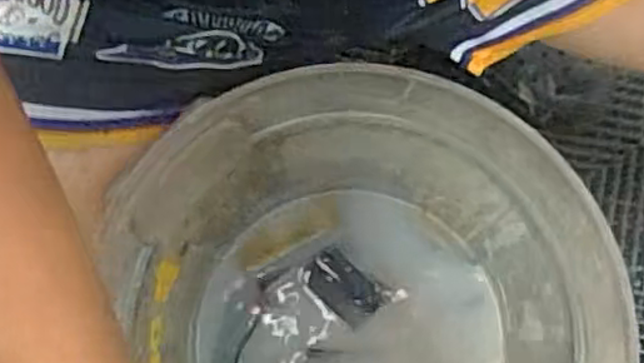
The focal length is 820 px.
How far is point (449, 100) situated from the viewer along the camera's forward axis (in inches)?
19.46

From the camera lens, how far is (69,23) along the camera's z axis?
482 millimetres

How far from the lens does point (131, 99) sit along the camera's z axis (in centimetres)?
50.1

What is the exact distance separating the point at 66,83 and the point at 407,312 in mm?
358

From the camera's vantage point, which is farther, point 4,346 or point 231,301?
point 231,301

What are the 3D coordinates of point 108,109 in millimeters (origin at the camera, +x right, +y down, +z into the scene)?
(-128, -43, 491)

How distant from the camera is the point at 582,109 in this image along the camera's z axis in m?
0.743

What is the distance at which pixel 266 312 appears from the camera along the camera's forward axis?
0.711 metres

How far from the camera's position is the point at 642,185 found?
2.541 feet

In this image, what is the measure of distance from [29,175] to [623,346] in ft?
1.067

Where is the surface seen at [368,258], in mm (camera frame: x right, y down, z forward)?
(41, 67, 719)

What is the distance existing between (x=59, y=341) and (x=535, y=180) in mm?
306

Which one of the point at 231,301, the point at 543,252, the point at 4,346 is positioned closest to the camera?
the point at 4,346

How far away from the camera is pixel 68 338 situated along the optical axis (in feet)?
1.172

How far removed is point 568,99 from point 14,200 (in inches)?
21.20

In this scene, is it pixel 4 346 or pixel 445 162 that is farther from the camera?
pixel 445 162

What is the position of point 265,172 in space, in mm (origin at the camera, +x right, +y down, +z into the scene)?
(-44, -7, 638)

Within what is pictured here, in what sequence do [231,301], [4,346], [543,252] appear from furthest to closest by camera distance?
[231,301] > [543,252] > [4,346]

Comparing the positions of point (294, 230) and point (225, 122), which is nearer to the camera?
point (225, 122)

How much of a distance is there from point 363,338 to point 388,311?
32 mm

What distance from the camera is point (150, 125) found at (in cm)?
51.1

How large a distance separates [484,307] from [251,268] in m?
0.203

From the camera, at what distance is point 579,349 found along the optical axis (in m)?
0.521
